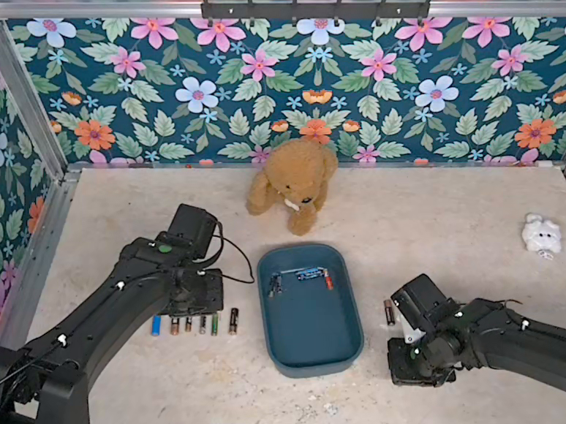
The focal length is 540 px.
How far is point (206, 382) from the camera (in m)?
0.91
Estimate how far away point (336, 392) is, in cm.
89.9
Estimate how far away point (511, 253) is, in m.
1.08
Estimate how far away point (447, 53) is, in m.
1.06
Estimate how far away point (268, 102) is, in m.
1.14
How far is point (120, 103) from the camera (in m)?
1.14
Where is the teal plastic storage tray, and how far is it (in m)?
(314, 330), 0.947 m
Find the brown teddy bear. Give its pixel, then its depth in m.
(294, 177), 0.979 m
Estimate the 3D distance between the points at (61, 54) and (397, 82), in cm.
67.0
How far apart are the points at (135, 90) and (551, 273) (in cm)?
91.2
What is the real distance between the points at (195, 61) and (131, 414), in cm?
66.1
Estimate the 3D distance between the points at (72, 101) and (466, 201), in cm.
87.0
